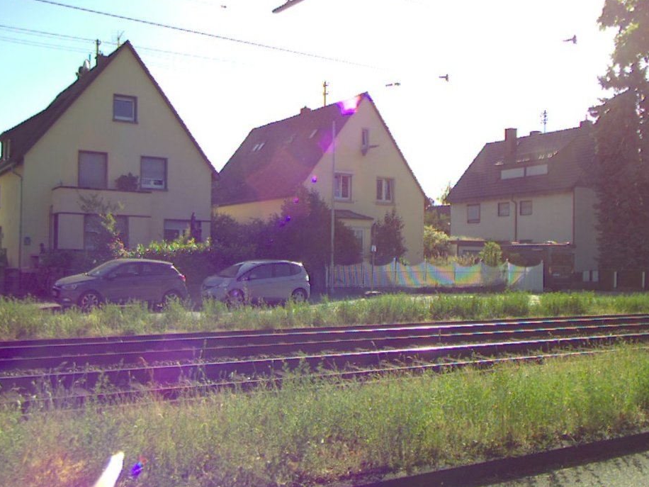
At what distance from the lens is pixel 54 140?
28789 millimetres

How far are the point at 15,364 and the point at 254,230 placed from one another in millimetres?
25389

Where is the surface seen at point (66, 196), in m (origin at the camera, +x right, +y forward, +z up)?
(-10.64, 27.90, 1.86)

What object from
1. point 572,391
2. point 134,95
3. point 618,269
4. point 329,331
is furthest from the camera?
point 618,269

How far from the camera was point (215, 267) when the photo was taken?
75.5ft

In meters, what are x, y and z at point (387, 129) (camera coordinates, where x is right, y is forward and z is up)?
(3.42, 39.70, 6.15)

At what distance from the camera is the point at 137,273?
20443 mm

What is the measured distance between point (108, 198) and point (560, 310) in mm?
18403

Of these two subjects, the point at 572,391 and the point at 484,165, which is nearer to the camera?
the point at 572,391

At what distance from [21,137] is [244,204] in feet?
46.9

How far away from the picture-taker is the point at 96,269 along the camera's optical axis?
19.7 meters

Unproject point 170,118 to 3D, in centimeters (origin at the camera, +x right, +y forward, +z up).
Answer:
(-720, 3194, 558)

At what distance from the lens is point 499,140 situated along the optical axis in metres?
58.5

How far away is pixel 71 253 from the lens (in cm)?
2350

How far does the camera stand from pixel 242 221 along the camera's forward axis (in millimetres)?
35809

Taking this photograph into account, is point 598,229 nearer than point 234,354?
No

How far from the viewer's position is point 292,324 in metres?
13.9

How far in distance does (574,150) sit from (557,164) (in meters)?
1.53

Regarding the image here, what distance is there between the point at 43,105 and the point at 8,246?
7.05m

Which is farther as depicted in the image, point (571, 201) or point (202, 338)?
point (571, 201)

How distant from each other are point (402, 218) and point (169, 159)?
14.5 meters

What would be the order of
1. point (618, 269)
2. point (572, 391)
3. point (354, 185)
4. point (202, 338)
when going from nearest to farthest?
1. point (572, 391)
2. point (202, 338)
3. point (354, 185)
4. point (618, 269)

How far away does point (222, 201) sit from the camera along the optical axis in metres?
42.5
